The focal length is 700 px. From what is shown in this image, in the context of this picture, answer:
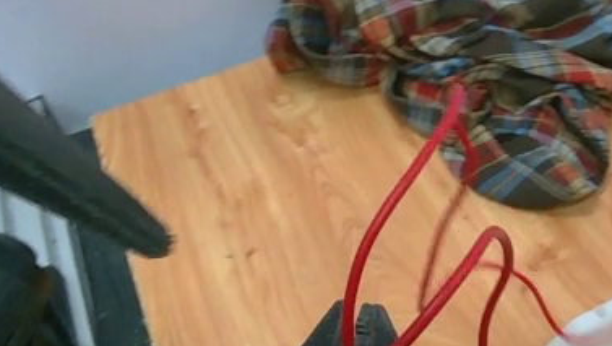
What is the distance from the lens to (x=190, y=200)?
587 millimetres

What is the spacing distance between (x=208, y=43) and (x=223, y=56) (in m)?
0.022

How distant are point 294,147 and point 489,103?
0.169m

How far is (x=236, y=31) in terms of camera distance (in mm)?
713

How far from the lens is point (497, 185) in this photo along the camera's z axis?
0.530 m

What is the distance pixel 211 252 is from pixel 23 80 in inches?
10.56

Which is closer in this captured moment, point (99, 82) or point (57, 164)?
point (57, 164)

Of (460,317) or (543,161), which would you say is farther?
(543,161)

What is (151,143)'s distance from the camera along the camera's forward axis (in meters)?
0.637

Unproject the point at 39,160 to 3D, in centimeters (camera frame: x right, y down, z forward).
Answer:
(-4.4, -0.2, 12.4)

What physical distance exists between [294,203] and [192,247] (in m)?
0.087

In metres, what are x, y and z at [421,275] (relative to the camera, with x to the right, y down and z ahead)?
(0.085, 0.075, 0.502)

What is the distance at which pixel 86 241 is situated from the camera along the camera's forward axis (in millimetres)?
588

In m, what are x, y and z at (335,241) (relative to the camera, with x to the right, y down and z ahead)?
(0.024, 0.053, 0.535)

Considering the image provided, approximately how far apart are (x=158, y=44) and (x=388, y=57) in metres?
0.231

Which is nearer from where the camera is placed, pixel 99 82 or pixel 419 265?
pixel 419 265

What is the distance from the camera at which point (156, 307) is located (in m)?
0.522

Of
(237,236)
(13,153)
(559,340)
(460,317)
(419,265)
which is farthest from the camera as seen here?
(237,236)

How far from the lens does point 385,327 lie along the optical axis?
4.84 inches

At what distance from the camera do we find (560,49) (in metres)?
0.546

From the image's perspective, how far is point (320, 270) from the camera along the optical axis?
20.48 inches

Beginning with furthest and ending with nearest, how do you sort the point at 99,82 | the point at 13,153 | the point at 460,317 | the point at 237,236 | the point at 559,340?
the point at 99,82 > the point at 237,236 > the point at 460,317 > the point at 559,340 > the point at 13,153

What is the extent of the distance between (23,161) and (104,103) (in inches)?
24.33
